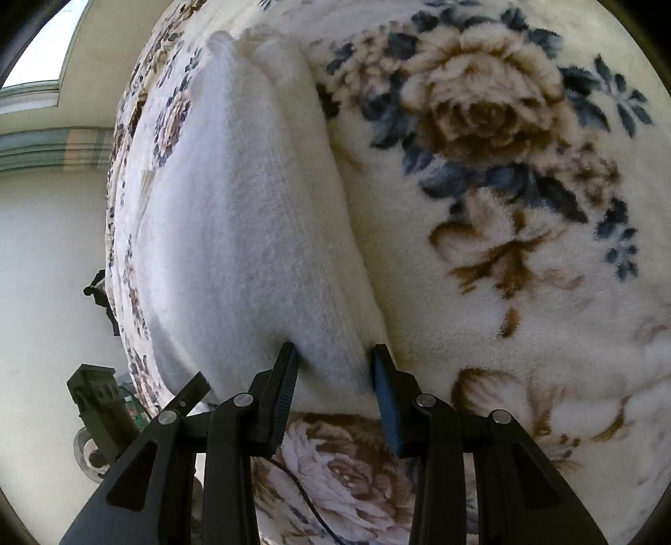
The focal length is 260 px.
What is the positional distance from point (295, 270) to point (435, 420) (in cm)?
8.3

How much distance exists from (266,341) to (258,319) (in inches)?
0.48

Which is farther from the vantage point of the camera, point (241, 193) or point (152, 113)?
point (152, 113)

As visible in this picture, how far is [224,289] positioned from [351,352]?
0.080m

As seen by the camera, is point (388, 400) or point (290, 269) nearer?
point (388, 400)

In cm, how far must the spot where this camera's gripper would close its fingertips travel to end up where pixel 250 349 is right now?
4.7

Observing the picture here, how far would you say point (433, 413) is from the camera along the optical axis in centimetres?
7.0

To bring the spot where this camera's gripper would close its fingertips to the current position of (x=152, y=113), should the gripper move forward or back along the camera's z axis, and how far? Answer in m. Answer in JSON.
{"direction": "forward", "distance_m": 0.193}

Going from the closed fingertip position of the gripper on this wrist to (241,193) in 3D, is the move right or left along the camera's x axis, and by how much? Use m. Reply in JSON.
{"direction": "left", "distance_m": 0.047}

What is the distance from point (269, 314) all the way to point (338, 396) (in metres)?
0.055

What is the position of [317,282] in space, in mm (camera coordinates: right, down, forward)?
(-6, -2, 114)

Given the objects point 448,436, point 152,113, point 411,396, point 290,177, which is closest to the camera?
point 448,436

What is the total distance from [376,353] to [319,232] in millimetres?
59

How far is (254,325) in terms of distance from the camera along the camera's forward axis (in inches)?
5.24

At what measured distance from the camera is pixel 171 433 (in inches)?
2.38

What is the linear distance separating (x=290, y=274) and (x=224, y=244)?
4.8cm

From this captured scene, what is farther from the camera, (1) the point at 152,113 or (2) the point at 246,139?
(1) the point at 152,113

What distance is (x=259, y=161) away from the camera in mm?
117

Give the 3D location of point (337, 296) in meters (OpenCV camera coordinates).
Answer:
(0.003, 0.004, 0.114)

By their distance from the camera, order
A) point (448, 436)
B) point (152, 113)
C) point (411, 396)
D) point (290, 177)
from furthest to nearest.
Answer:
point (152, 113)
point (290, 177)
point (411, 396)
point (448, 436)

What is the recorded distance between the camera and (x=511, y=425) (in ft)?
0.196

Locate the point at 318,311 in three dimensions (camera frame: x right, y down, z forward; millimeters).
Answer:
(-6, 11, 115)

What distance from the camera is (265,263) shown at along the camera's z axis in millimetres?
122

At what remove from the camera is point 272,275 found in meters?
0.121

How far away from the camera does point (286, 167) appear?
0.375 ft

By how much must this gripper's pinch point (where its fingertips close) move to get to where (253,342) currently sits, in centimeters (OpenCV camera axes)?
(-4.3, -0.6, 0.7)

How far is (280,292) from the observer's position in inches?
4.76
